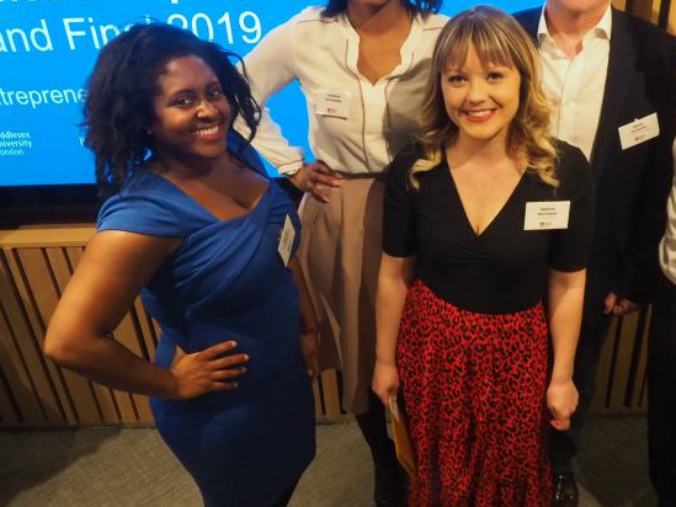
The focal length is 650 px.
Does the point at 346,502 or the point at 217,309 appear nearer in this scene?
the point at 217,309

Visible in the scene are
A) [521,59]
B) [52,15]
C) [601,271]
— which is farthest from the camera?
[52,15]

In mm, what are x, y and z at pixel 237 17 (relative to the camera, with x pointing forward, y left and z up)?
(2253, 338, 802)

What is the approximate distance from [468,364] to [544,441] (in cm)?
35

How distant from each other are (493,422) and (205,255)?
34.4 inches

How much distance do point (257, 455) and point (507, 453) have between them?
0.67 meters

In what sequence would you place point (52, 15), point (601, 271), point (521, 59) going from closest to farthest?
point (521, 59), point (601, 271), point (52, 15)

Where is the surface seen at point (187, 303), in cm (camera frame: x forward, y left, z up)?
(151, 33, -11)

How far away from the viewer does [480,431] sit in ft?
5.69

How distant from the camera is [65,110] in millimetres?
2474

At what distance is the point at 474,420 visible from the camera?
68.5 inches

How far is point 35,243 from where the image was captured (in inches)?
102

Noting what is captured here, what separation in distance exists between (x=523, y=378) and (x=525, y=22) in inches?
39.2

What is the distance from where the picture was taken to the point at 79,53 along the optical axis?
236 cm

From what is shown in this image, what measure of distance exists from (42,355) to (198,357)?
1664mm

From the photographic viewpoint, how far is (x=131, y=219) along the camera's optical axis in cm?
134

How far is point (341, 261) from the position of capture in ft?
6.69

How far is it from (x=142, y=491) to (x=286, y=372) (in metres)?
1.37

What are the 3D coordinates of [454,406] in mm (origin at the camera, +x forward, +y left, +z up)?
(1720, -314, -410)

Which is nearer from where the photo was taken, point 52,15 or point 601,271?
point 601,271

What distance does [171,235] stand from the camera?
1.38 meters

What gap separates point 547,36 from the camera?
68.4 inches

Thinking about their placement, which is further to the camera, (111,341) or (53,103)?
(53,103)
